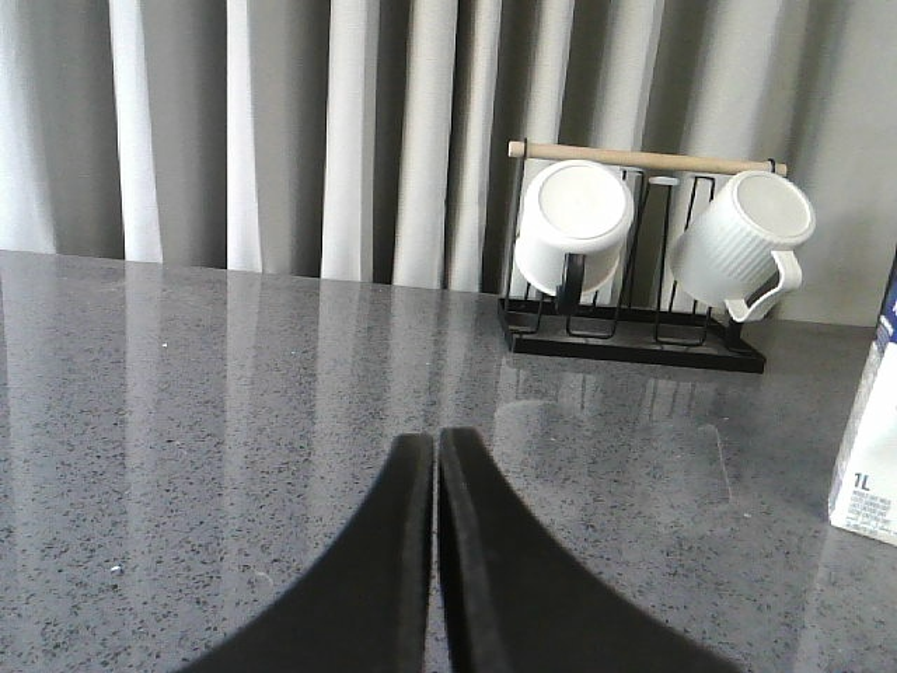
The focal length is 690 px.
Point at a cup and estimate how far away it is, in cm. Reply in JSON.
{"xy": [578, 202], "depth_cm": 55.4}
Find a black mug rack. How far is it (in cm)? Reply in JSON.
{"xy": [603, 340], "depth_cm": 63.3}
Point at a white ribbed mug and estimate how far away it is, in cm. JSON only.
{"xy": [743, 239], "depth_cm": 55.1}
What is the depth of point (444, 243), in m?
0.793
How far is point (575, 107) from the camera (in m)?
0.755
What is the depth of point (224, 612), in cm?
28.0
